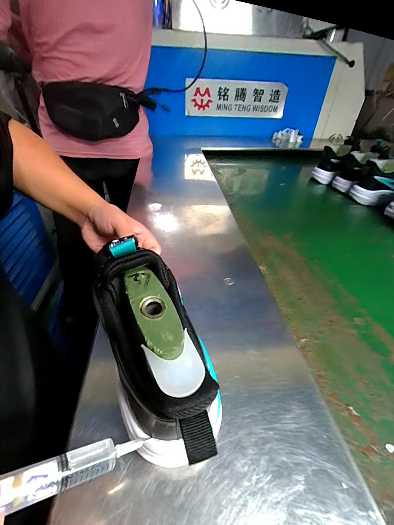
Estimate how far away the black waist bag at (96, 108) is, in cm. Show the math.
Endpoints: (44, 105), (139, 105)
True size ≈ 29.6 cm
Size in pixels = 139 - 44 = 95 px
Focal length ≈ 240 px
Depth = focal length * true size / size in pixels = 240 * 29.6 / 95 = 74.8 cm
